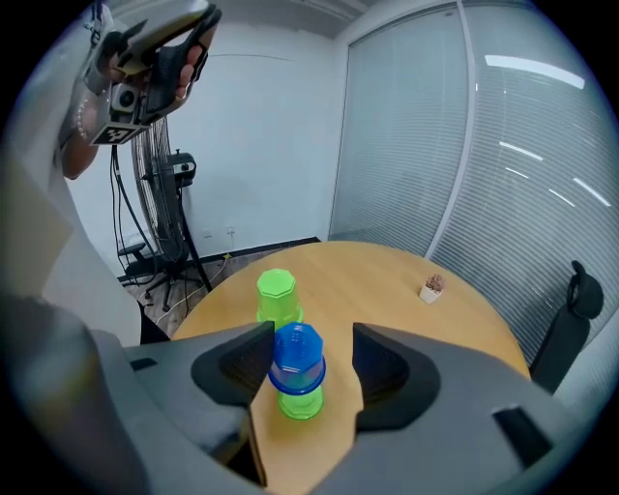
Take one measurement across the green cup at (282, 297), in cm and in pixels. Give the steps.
Actual size ≈ 5.0 cm
Edge pixels: (258, 303), (296, 294)
Size in the image = sqrt((296 - 258)^2 + (303 - 294)^2) = 39 px
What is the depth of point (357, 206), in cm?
125.3
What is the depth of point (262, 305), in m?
0.176
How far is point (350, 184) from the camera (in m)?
1.263
